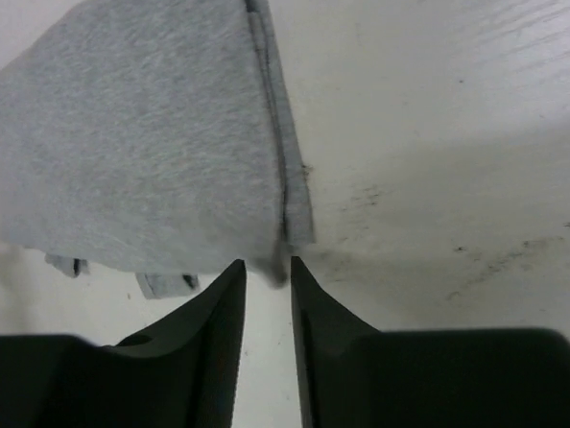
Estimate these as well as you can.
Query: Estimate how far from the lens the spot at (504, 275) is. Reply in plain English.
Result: Looks like 124 mm.
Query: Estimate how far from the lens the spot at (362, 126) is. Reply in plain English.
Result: Looks like 141 mm.
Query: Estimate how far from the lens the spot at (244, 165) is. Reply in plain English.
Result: Looks like 182 mm.
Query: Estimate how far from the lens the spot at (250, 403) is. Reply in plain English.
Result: Looks like 227 mm.
